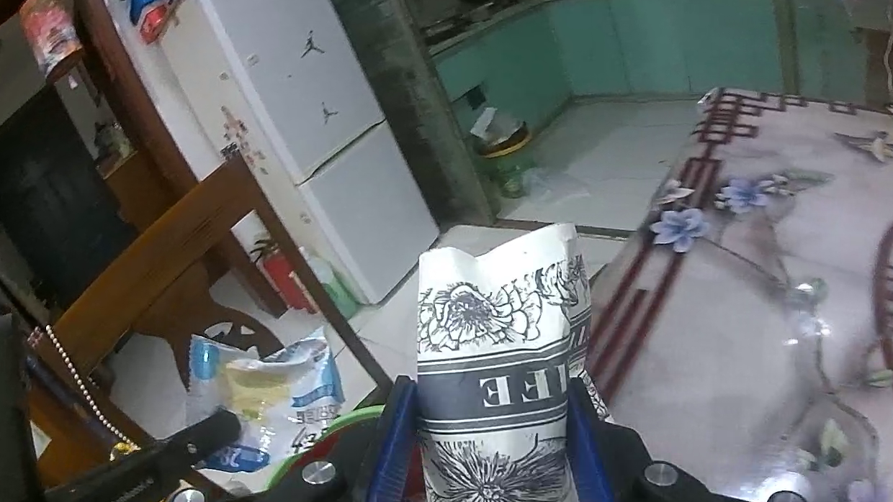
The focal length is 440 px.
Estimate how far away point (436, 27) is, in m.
1.871
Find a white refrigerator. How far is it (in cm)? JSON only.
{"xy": [261, 55], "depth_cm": 117.1}
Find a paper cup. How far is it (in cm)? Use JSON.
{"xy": [505, 321], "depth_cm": 10.4}
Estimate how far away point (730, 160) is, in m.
0.454
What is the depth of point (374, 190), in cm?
167.3
